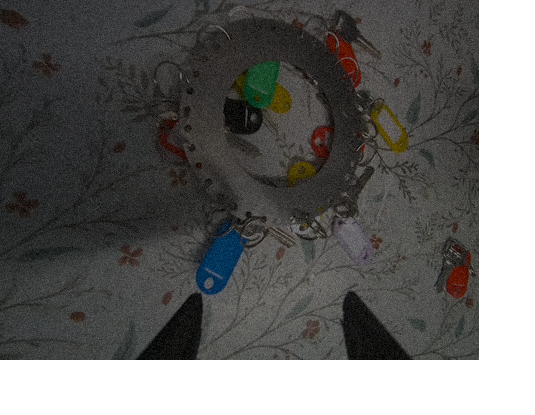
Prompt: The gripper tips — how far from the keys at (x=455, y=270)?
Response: Right now, the keys at (x=455, y=270) is 9.1 in from the gripper tips.

